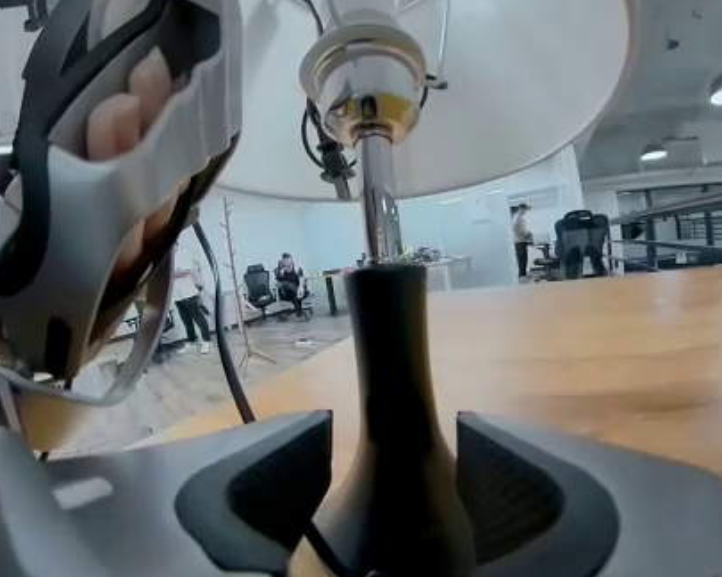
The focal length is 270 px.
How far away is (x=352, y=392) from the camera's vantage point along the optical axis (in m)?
0.305

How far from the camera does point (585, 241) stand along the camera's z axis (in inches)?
71.57

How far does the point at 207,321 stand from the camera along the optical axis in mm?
3724

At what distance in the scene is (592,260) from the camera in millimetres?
1844

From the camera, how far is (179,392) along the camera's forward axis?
7.190 feet

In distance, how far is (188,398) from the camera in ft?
6.772

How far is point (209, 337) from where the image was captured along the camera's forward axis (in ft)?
12.069
